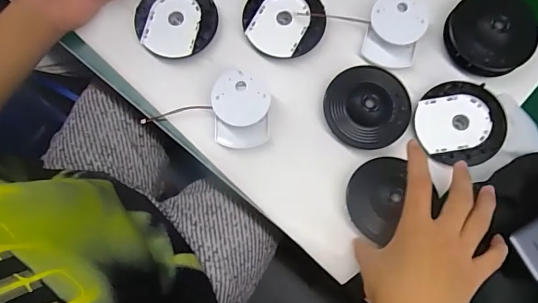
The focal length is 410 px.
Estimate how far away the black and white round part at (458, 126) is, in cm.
45.3
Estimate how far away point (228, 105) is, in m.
0.439
